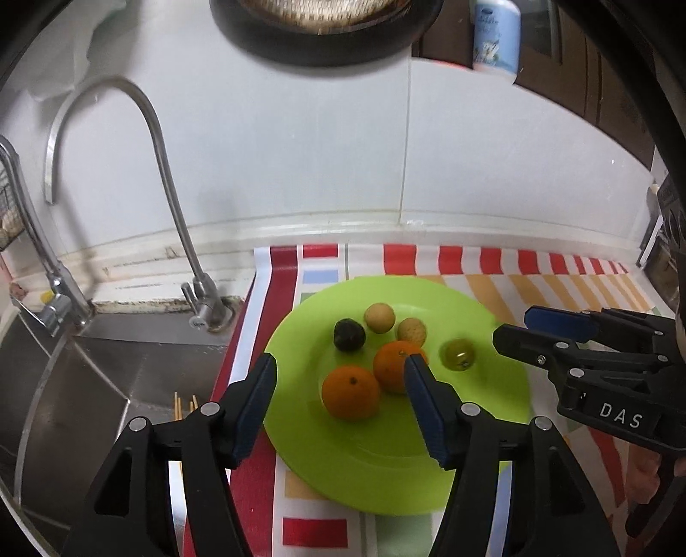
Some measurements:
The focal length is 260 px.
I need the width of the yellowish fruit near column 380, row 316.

26 mm

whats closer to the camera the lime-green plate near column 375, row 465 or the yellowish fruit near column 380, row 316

The lime-green plate

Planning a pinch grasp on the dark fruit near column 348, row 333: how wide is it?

26 mm

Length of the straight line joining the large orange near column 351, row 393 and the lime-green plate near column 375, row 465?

53 mm

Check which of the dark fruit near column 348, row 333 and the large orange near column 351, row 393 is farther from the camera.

The dark fruit

